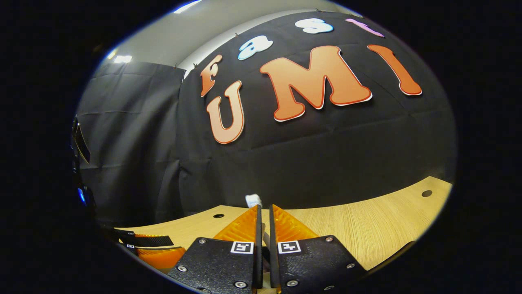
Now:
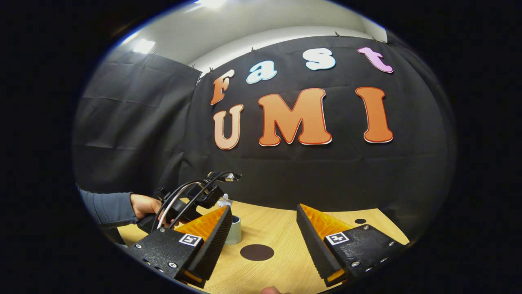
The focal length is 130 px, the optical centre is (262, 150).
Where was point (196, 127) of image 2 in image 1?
[189, 126]
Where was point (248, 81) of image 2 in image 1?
[240, 58]
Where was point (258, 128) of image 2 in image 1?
[268, 101]
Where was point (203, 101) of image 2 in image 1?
[191, 95]
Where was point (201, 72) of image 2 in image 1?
[185, 70]
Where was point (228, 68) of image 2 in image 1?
[214, 56]
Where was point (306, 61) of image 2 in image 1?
[302, 28]
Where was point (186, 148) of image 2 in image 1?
[182, 154]
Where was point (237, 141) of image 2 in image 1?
[243, 125]
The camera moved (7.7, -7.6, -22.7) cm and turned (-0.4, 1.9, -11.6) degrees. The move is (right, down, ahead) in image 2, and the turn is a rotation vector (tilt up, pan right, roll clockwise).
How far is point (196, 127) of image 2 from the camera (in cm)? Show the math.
Same point in image 1: (189, 126)
Lens distortion: too large to triangulate
Depth ≈ 100.2 cm
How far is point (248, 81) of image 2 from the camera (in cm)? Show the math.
Same point in image 1: (240, 58)
Lens distortion: too large to triangulate
Depth ≈ 78.6 cm
